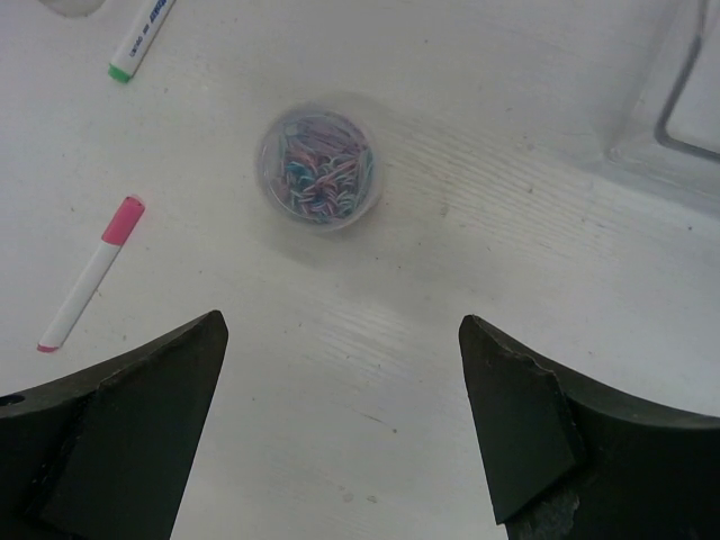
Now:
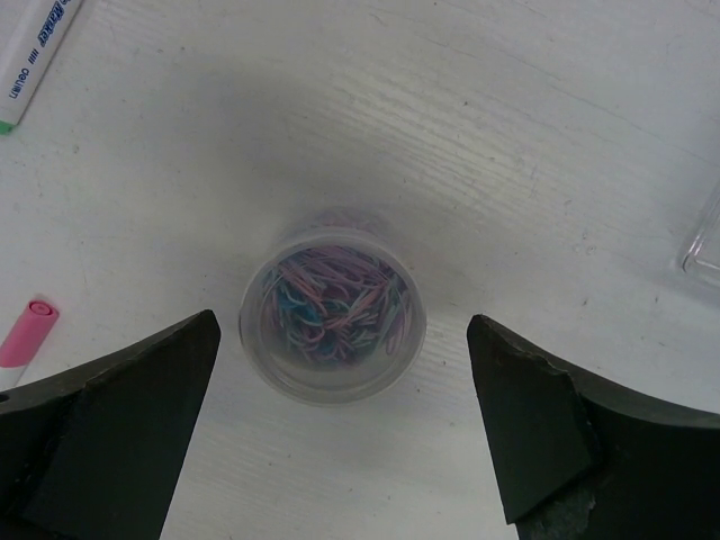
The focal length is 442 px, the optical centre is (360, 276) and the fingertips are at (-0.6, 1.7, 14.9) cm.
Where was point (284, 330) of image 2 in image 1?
[289, 187]
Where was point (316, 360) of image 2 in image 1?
[311, 212]
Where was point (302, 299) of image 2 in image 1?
[301, 162]
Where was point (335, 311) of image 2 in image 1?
[324, 174]
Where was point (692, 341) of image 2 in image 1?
[628, 222]
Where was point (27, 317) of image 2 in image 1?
[124, 209]
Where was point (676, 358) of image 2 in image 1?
[616, 237]
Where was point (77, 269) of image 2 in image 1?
[158, 174]
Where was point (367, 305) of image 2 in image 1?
[347, 168]
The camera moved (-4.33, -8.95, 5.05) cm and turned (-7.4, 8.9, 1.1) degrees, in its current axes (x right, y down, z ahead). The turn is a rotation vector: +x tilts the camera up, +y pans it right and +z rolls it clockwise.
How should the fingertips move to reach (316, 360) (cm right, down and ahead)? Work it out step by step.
Same point in image 1: (311, 212)
Lens distortion: small
Without the rotation = (311, 212) rotated by (7.4, -8.9, -1.1) degrees = (235, 151)
Parallax in y = 151 − 360 = -209 px
Pixels from centre = 151 − 276 = -125 px
Depth = (focal length × move down − pixels from centre × move ahead) / parallax = (442 × (-8.95) − (-125) × 5.05) / (-209) = (-3955.9 − (-631.25)) / (-209) = -3324.65 / (-209) = 15.9 cm
Right of the camera = (x − centre x) × depth / focal length = (316 − 360) × 15.9 / 442 = -1.6 cm
Down from the camera = (y − centre y) × depth / focal length = (360 − 276) × 15.9 / 442 = 3.0 cm
Offset = (right, down, depth) − fingertips = (-1.6, 3.0, 15.9) − (-0.6, 1.7, 14.9) = (-1.0, 1.3, 1.0) cm
Would the fingertips close on that exact spot? maybe
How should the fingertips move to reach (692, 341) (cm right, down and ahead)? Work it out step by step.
Same point in image 1: (628, 222)
Lens distortion: small
Without the rotation = (628, 222) rotated by (7.4, -8.9, -1.1) degrees = (545, 165)
Parallax in y = 165 − 341 = -176 px
Pixels from centre = 165 − 276 = -111 px
Depth = (focal length × move down − pixels from centre × move ahead) / parallax = (442 × (-8.95) − (-111) × 5.05) / (-176) = (-3955.9 − (-560.55)) / (-176) = -3395.35 / (-176) = 19.3 cm
Right of the camera ≈ 14.7 cm
Down from the camera ≈ 2.9 cm
Offset = (right, down, depth) − fingertips = (14.7, 2.9, 19.3) − (-0.6, 1.7, 14.9) = (15.3, 1.2, 4.4) cm
Would the fingertips close on that exact spot? no
